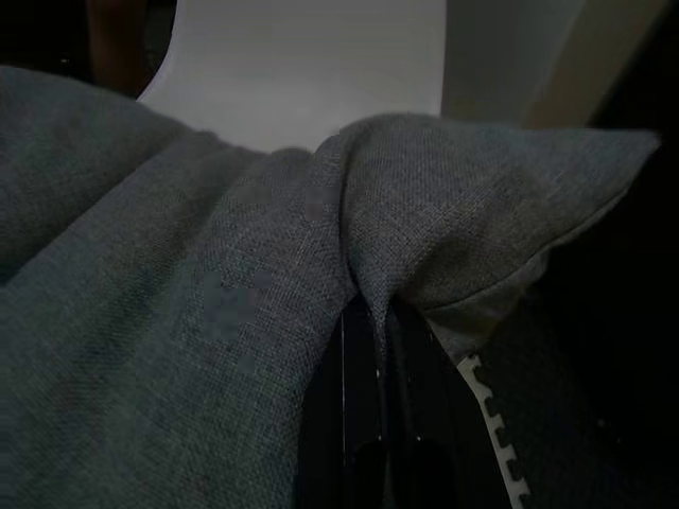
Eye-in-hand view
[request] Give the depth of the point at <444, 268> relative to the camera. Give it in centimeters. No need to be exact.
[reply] 11 centimeters
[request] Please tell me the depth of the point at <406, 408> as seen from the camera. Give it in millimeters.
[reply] 71 millimeters
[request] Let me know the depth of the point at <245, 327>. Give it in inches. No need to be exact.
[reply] 4 inches
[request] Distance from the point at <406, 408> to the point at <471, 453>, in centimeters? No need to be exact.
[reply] 1 centimeter
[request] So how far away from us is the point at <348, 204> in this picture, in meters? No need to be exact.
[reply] 0.11 meters
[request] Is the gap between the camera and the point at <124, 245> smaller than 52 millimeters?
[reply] no
